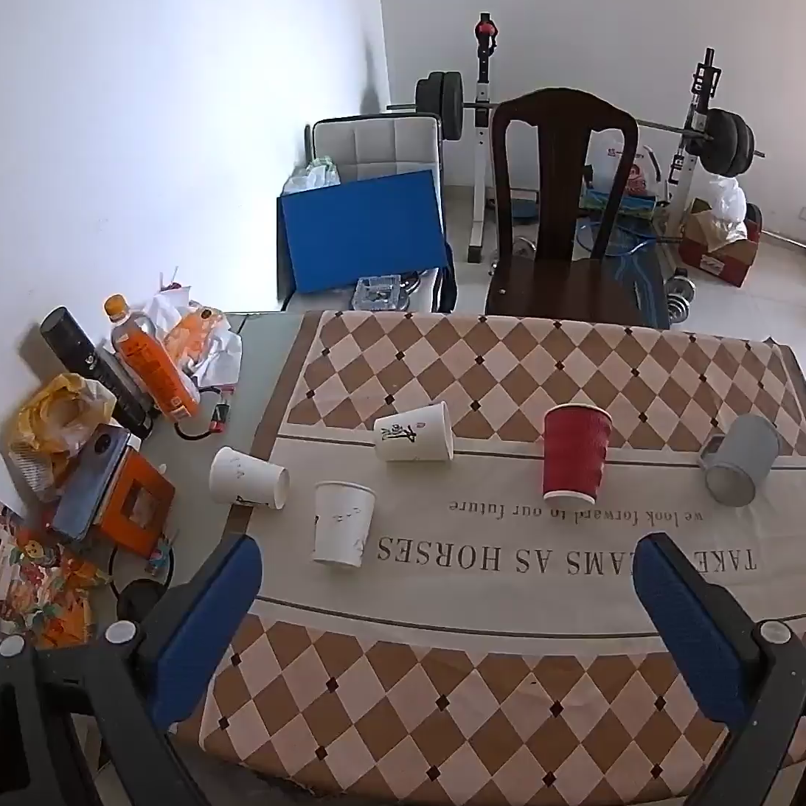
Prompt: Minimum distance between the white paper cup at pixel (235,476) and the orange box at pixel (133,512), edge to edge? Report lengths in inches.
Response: 3.2in

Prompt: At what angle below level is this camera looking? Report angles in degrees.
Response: 53 degrees

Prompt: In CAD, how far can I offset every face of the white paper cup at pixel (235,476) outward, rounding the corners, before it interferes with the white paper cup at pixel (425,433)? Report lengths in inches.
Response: 4.6in

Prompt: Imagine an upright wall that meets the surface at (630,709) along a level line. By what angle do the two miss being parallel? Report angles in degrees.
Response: 90 degrees

